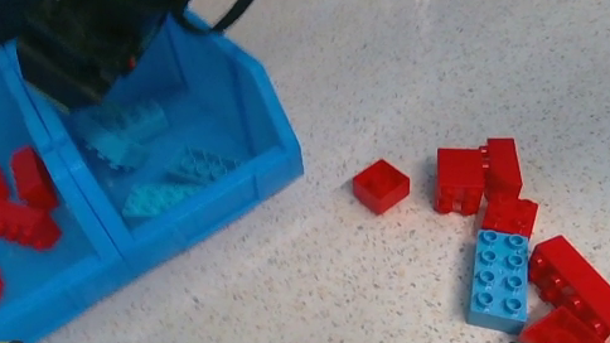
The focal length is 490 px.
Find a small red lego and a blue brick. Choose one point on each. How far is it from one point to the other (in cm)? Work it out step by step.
Small red lego: pixel (379, 187), depth ~ 37.5 cm
Blue brick: pixel (498, 307), depth ~ 30.0 cm
Offset across the image ~ 9.2 cm
Depth offset = 37.5 - 30.0 = 7.5 cm
Total distance = sqrt(offset across the image**2 + depth offset**2) = sqrt(9.2**2 + 7.5**2) = 11.9 cm
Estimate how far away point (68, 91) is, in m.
0.32
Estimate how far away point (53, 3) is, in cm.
28.2
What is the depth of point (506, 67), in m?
0.47
